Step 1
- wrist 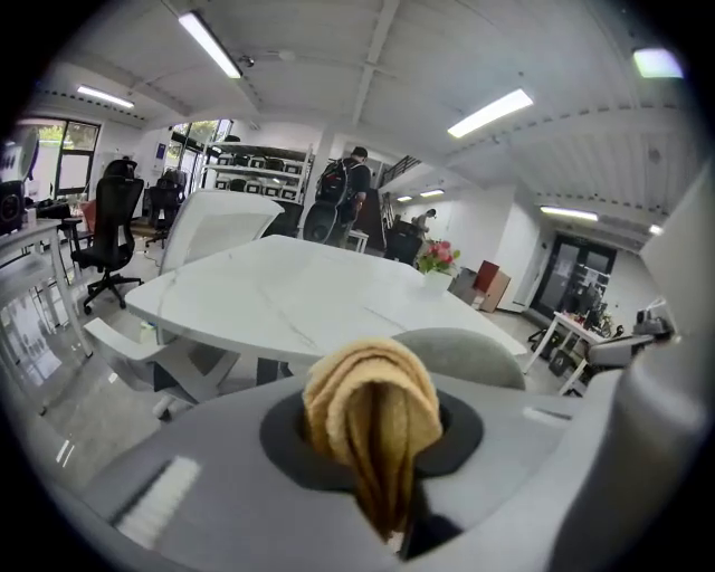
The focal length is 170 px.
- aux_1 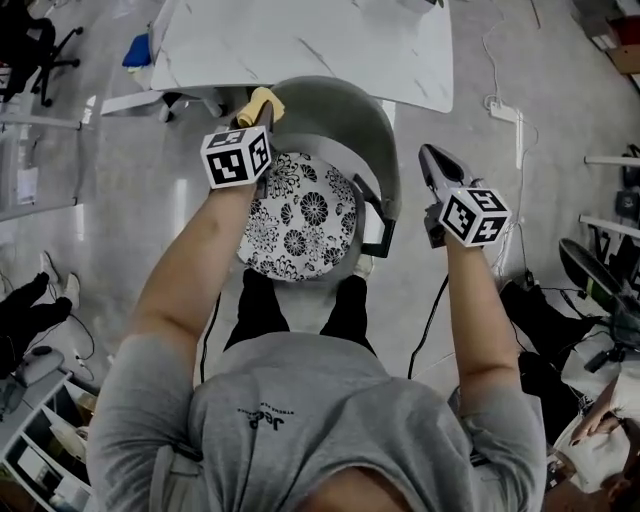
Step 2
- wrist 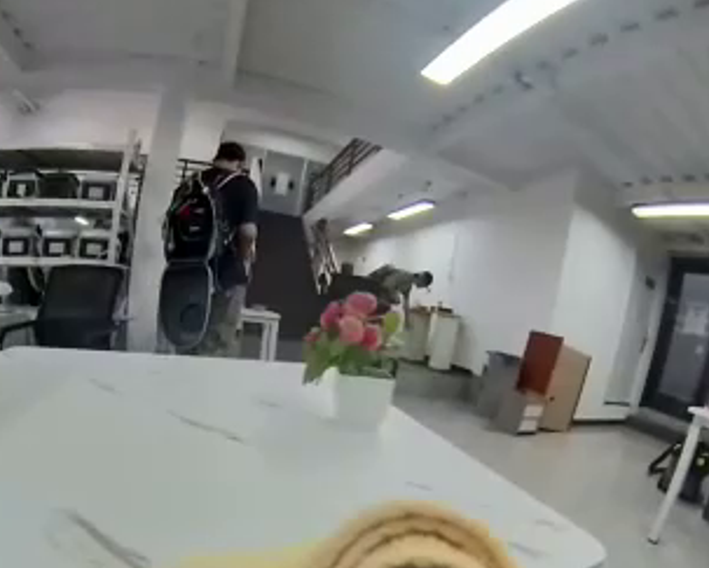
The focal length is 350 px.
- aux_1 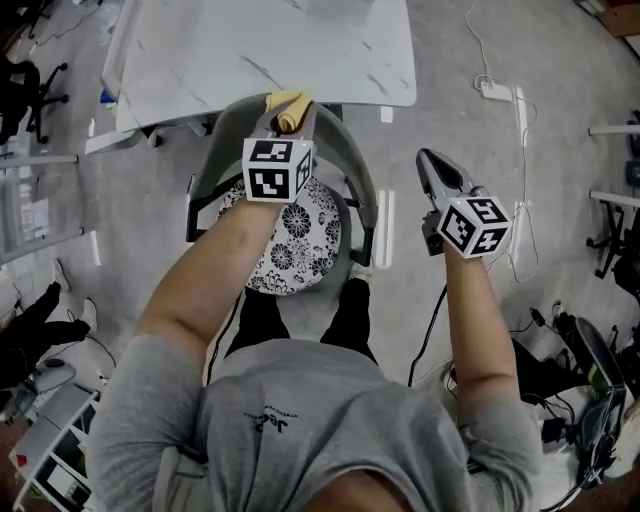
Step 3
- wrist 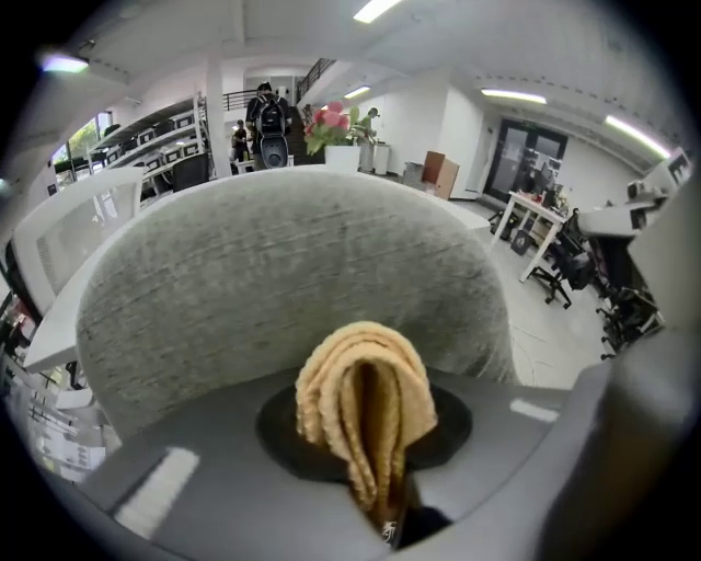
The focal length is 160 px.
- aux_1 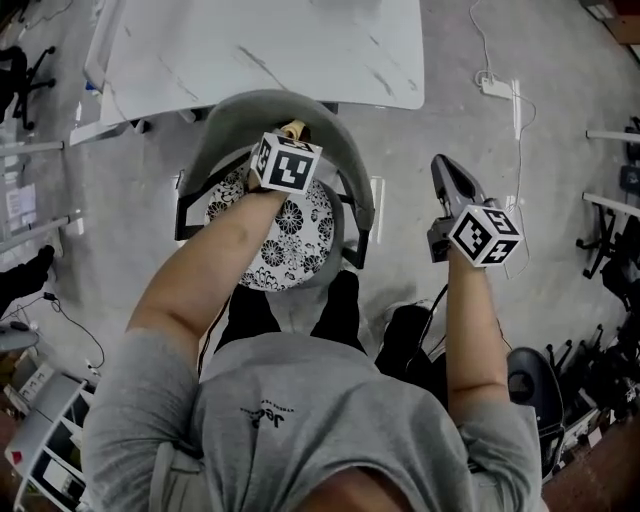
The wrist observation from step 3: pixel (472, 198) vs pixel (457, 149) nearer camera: pixel (457, 149)
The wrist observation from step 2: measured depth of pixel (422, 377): 154.0 inches
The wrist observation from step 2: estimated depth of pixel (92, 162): 100.2 inches
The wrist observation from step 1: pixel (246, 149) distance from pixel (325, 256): 127.1 inches
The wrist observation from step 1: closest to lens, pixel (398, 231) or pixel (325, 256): pixel (325, 256)
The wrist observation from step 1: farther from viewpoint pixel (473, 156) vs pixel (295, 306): pixel (473, 156)
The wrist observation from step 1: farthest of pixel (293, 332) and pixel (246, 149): pixel (246, 149)
